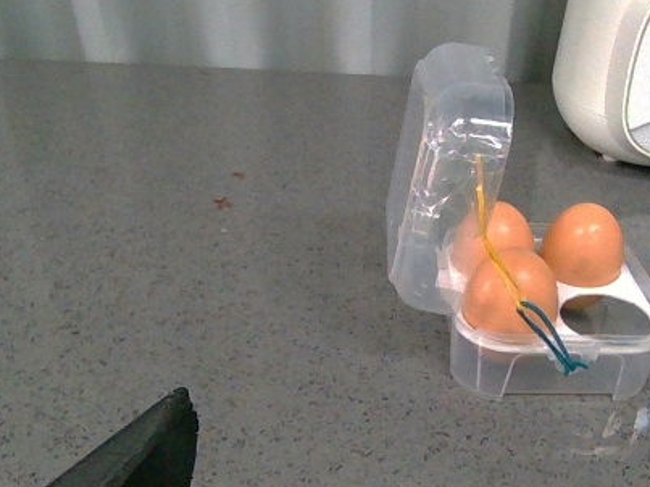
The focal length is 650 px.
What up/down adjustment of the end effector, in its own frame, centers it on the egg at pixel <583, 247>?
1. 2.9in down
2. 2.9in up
1. 2.9in down

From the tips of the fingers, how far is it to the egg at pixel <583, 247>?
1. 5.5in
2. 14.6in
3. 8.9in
3. 8.9in

